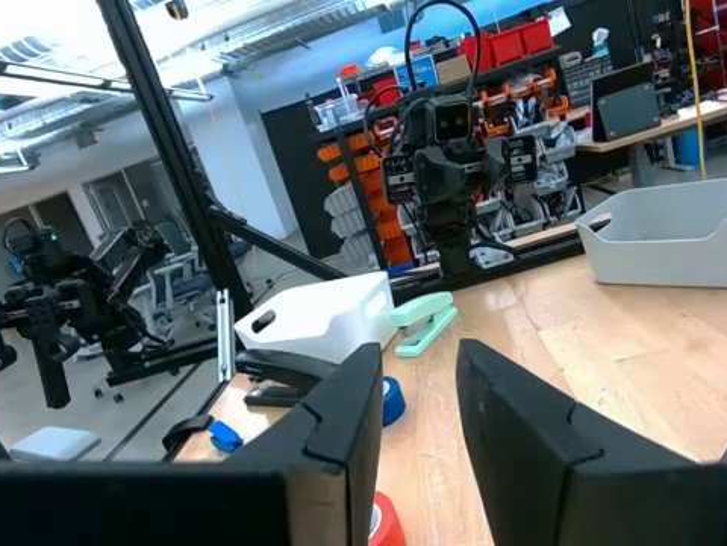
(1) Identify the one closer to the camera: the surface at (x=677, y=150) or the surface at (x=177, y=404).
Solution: The surface at (x=177, y=404).
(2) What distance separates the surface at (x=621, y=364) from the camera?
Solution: 0.43 m.
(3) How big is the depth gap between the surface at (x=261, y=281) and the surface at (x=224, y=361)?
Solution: 4.16 m.
